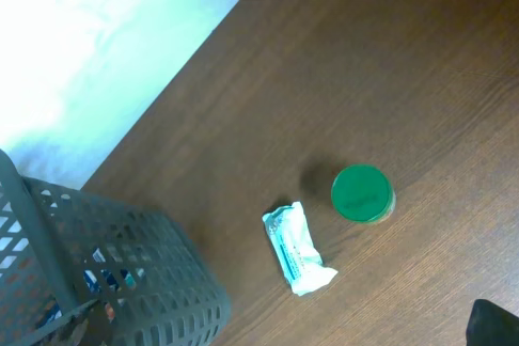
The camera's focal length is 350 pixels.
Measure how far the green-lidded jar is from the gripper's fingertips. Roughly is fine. 31 cm.
